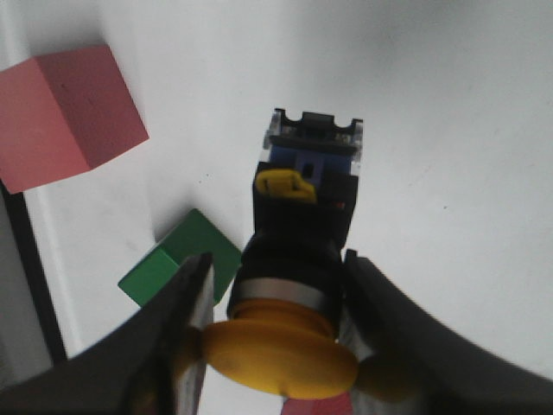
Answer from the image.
- the point at (492, 129) z-depth: 8.5 in
- the point at (35, 370) depth estimate: 14.2 in
- the point at (14, 347) farther than the point at (426, 62) by: 4.7 in
- the point at (216, 205) depth estimate: 11.0 in
